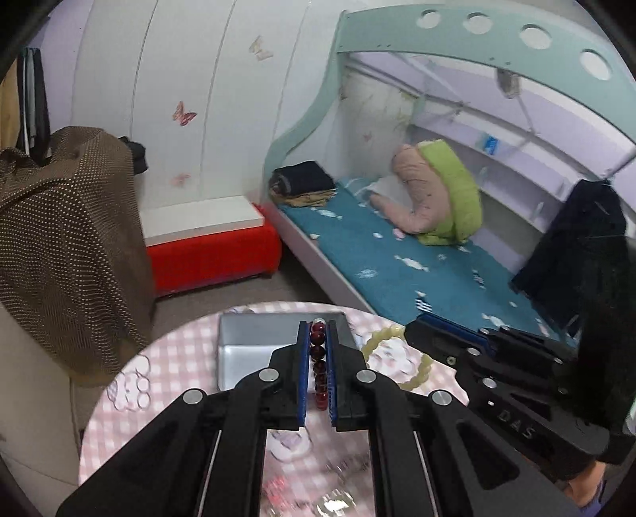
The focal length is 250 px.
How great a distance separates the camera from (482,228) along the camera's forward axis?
147.0 centimetres

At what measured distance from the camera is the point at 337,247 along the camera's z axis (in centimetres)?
108.2

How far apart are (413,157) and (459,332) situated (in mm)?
1435

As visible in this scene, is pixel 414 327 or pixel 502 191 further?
pixel 502 191

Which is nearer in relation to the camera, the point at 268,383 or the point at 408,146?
the point at 268,383

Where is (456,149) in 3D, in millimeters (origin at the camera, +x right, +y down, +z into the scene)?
(997, -846, 1441)

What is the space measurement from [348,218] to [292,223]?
315 millimetres

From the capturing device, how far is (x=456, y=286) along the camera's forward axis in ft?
3.426

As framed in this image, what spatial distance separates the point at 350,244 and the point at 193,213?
2.669 feet

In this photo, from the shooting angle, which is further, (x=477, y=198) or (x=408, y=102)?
(x=408, y=102)

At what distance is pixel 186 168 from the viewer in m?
1.106

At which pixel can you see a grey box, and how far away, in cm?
(243, 350), 28.8 cm

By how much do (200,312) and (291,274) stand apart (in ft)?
2.004

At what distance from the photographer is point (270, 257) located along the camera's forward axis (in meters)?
1.354

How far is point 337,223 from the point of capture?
1259 mm

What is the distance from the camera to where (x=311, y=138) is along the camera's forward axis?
1.393 m

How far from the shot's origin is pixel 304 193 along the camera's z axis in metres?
1.298

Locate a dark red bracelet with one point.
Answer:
(319, 358)

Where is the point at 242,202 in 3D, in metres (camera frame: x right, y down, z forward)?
(-0.435, -0.366, 1.326)
